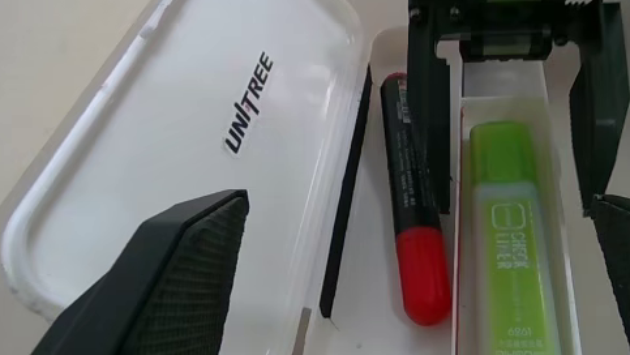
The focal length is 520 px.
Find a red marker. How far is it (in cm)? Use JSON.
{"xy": [420, 247], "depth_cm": 19.0}
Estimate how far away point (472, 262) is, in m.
0.19
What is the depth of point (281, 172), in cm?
19.0
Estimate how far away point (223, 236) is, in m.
0.09
